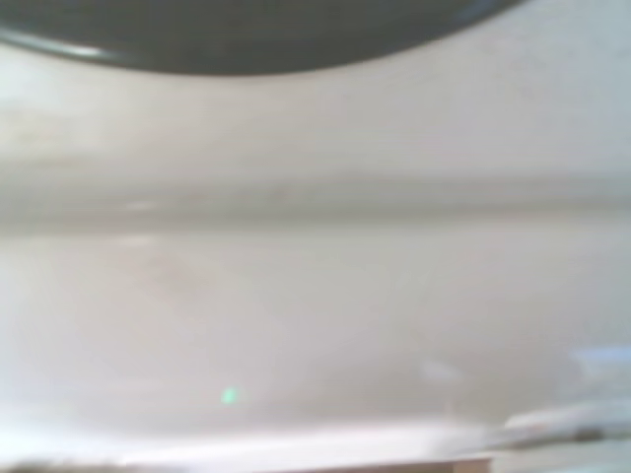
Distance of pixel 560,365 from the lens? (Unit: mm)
Approx. 83 mm.

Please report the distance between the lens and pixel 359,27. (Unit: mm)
Approx. 84 mm.

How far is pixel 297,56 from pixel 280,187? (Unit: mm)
Approx. 19 mm.

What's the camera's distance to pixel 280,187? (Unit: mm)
Approx. 85 mm.

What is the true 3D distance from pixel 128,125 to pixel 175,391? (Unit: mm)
Approx. 37 mm.

